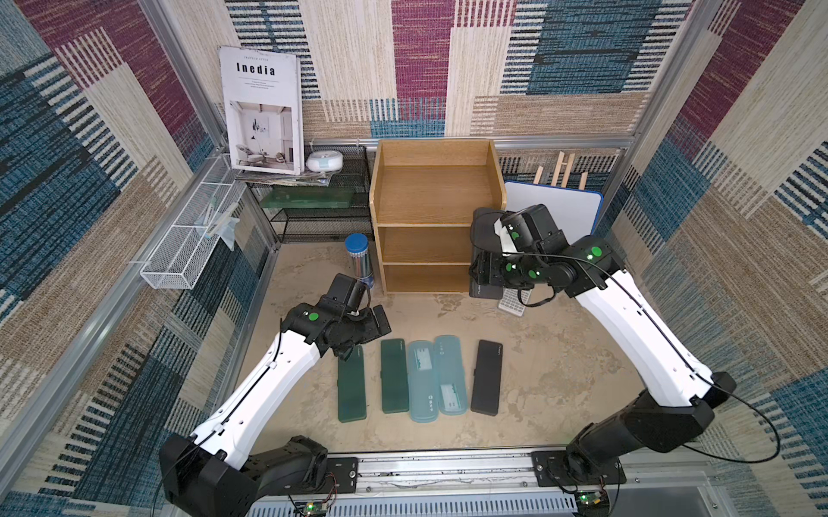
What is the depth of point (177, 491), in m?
0.401
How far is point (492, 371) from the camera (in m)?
0.889
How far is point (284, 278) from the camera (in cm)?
113.0
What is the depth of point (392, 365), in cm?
90.1
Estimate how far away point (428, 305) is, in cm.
105.7
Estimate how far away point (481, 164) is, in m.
0.960
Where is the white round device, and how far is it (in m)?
(318, 161), 0.873 m
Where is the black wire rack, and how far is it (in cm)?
(343, 208), 95.9 cm
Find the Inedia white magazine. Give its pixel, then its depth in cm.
(265, 107), 79.5 cm
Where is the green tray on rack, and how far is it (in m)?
(279, 197), 1.008 m
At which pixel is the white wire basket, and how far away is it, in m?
(174, 263), 0.707 m
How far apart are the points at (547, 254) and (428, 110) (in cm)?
60.7
